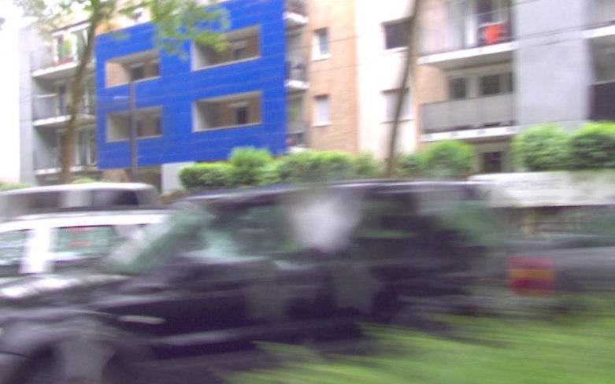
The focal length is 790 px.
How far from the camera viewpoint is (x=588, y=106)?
72.5 ft

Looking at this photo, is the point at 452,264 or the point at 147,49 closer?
the point at 452,264

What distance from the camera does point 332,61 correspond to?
109 ft

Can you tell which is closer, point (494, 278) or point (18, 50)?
point (494, 278)

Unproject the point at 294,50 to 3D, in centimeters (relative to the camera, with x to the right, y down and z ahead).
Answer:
(-58, -589, 3398)

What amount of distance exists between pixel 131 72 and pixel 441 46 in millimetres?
16681

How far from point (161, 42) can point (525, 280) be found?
3633 cm

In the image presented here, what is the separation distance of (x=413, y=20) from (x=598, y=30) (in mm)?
14301

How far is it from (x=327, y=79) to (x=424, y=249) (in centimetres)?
2877

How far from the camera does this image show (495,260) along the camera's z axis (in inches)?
220

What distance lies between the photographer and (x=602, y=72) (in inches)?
984

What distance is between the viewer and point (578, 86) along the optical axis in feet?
83.5

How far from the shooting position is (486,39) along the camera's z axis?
28.2 meters

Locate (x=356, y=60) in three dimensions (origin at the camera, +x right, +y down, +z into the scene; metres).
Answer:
(2.00, -5.26, 32.98)

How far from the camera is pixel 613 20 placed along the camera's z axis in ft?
84.5

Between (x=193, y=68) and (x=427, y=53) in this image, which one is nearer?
(x=427, y=53)

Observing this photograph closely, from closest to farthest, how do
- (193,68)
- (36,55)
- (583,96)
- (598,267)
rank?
(598,267)
(583,96)
(193,68)
(36,55)

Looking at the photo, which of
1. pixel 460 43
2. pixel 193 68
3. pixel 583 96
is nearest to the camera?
pixel 583 96

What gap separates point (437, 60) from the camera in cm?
3030

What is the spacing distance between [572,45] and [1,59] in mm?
39037

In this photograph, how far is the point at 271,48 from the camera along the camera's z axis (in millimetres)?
33367

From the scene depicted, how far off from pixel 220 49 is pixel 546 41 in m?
14.9

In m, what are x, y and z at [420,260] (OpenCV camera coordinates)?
(0.76, 0.45, 5.32)
